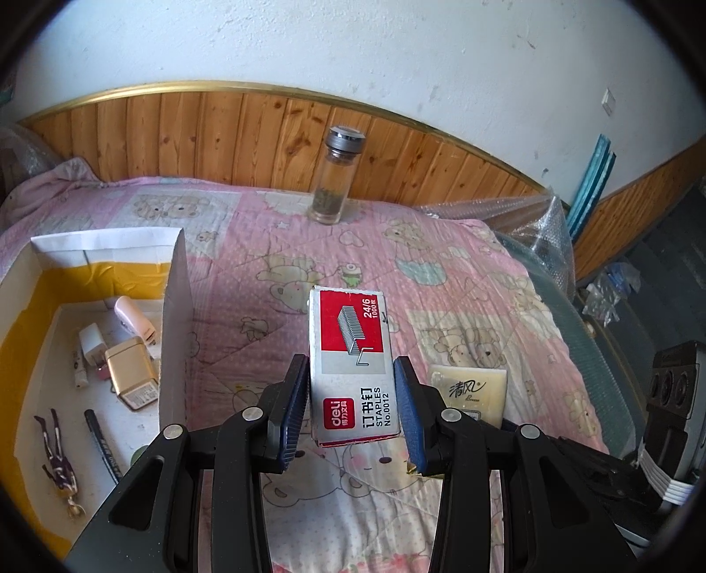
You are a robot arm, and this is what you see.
Need depth of the spot at 476,127 from the camera. Answer in centimeters. Digits only.
54.2
What's the z-distance of the spot at 461,102 from the camera? Answer in centimeters. Digits only.
48.9
Depth of the spot at 486,274 from the viewer? Answer in centimeters. Digits only.
56.8
How much further from the camera does the spot at 369,209 appear to be than the spot at 413,403? Answer in centimeters. Digits only.
52.4
I want to know how far the spot at 250,355 is from the camera. Answer in centimeters. Digits only.
28.3
Can you tell if the spot at 556,250 is more than 60 cm away from the camera?
yes
